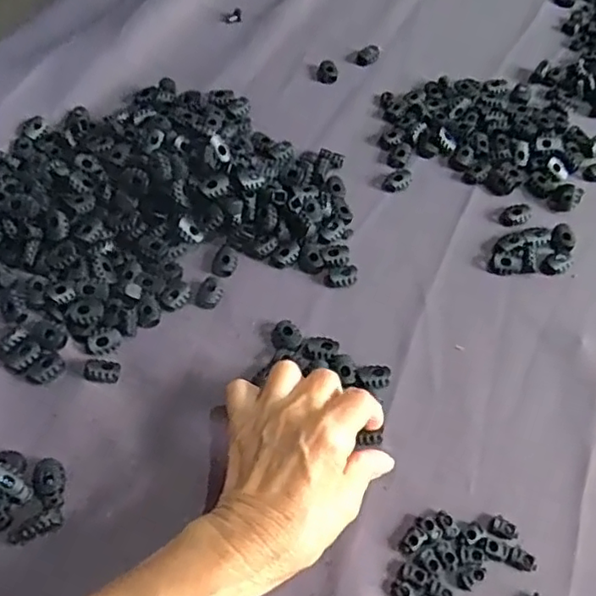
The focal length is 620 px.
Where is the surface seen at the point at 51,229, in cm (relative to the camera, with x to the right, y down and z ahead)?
(-17.2, -4.8, 43.3)

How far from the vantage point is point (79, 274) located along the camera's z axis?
0.431 meters

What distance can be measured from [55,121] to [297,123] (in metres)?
0.205

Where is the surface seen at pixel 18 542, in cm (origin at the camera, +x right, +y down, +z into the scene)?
(-15.6, 13.6, 34.7)

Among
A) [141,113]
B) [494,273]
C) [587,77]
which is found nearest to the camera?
[494,273]

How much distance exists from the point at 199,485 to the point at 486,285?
0.250 m

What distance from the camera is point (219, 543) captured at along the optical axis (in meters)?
0.299

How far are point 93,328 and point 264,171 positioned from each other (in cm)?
17.4

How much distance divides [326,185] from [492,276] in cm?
14.6

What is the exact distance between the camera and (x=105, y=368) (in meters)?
0.398

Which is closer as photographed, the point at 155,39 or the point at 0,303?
the point at 0,303

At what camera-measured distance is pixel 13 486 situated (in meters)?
0.354

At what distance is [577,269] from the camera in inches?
18.79

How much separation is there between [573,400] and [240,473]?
0.233 meters

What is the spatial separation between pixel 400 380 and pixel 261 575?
0.555 ft

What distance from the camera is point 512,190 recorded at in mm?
512

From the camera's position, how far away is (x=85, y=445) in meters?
0.377

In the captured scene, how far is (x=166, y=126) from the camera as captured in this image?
1.676ft

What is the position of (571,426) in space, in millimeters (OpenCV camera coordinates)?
(178, 84, 406)

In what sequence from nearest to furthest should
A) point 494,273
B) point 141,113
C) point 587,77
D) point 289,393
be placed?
point 289,393 → point 494,273 → point 141,113 → point 587,77

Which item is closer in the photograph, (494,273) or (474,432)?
(474,432)

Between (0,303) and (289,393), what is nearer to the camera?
(289,393)

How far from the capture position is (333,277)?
0.455 m
